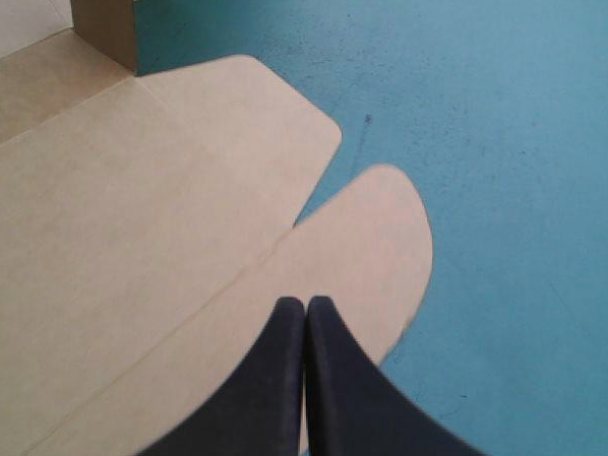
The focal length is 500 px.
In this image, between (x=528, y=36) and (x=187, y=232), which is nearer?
(x=187, y=232)

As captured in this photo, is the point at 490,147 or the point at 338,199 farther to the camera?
the point at 490,147

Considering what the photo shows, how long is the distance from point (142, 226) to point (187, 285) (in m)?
0.050

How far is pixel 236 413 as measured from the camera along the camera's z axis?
0.074 metres

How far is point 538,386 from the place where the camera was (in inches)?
12.52

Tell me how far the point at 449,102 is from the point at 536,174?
9.8 centimetres

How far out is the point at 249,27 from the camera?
47.3 cm

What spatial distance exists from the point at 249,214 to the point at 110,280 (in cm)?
9.6

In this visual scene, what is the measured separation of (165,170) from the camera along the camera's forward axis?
13.30 inches

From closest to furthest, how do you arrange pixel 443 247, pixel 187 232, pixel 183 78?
pixel 187 232 → pixel 443 247 → pixel 183 78

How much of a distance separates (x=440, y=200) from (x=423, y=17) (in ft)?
0.782

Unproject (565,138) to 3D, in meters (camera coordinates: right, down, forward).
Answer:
(0.229, -0.079, 0.442)

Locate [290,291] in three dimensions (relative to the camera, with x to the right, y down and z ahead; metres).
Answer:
(-0.008, 0.038, 0.303)

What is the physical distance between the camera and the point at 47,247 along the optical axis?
290 millimetres

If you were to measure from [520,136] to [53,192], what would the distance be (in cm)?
37.0

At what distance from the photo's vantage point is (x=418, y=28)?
507 mm

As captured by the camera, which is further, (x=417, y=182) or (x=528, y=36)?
(x=528, y=36)

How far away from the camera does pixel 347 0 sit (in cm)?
51.8

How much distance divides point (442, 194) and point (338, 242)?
0.105 meters

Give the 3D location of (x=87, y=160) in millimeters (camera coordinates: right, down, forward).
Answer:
(-143, -44, 330)

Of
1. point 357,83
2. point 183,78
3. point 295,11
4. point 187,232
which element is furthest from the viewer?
point 295,11

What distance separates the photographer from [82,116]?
35.0 cm

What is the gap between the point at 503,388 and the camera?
31.5 cm
